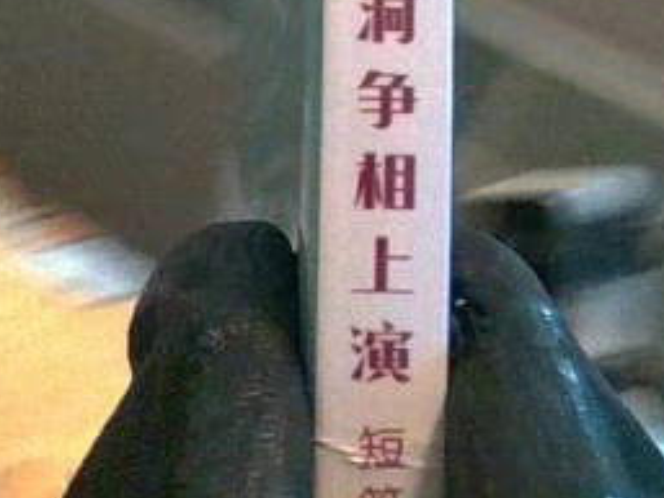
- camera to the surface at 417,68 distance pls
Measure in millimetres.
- 71 millimetres.
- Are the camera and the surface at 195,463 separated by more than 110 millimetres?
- No.
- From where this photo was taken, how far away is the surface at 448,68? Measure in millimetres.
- 71 millimetres.
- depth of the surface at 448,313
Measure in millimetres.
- 71 millimetres.
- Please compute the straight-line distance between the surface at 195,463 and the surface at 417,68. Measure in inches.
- 1.2 inches.
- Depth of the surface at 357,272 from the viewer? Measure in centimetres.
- 7.0 centimetres.
